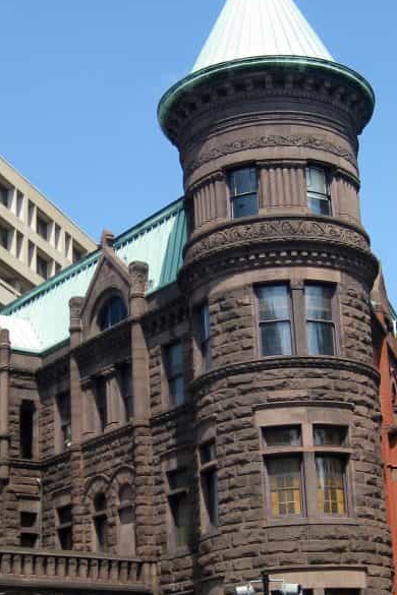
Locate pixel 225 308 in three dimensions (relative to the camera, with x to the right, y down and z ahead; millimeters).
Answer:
(764, 319, 34486)

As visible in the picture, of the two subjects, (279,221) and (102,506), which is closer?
(279,221)

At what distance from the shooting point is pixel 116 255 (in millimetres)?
42095

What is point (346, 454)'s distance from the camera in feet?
108

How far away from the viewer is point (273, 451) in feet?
107

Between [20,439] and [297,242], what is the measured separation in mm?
16155

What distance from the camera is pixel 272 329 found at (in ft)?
111

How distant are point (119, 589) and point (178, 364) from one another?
721 centimetres

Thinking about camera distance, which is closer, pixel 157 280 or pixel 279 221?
pixel 279 221

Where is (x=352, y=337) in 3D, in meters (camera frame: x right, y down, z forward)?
(4.37, 1.13, 34.55)

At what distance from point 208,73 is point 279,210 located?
15.5ft

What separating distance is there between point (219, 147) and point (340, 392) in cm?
814

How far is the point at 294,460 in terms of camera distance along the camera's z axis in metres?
32.7

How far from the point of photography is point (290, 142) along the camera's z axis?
35.3 metres

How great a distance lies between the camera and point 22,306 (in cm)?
5228

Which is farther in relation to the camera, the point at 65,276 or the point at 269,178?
the point at 65,276

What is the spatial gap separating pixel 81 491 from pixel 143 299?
7.13 m

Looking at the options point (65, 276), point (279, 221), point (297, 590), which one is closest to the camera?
point (297, 590)

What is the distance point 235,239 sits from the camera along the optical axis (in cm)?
3467

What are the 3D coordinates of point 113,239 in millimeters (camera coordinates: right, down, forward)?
(-3156, -2152, 45119)

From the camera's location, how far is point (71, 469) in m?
42.0

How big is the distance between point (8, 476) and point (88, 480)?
400 centimetres

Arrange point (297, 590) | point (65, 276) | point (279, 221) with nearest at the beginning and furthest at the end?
point (297, 590)
point (279, 221)
point (65, 276)
